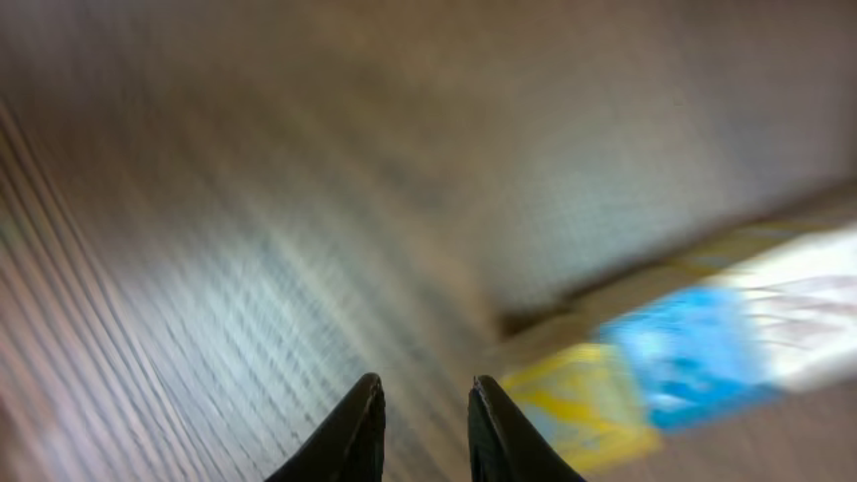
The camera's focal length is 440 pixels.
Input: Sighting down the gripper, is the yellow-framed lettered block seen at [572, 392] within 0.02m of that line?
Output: No
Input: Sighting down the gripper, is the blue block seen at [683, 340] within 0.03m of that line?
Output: No
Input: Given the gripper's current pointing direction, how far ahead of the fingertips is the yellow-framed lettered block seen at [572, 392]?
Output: 12mm
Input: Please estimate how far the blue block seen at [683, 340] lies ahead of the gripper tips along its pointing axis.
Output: 14mm
